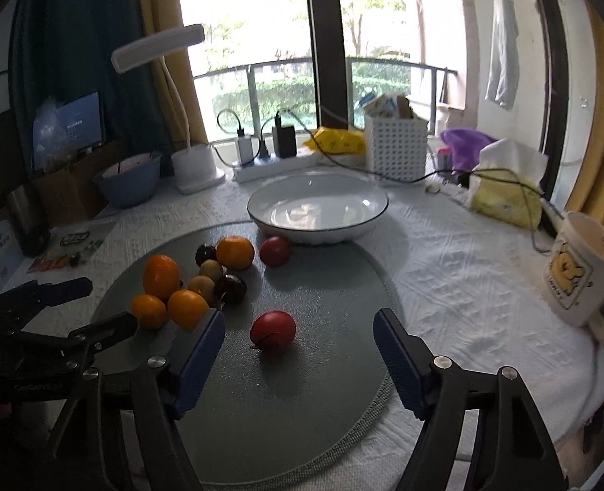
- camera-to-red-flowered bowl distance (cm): red-flowered bowl not found
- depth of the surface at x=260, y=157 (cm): 50.6
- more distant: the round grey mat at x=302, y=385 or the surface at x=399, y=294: surface at x=399, y=294
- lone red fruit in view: yes
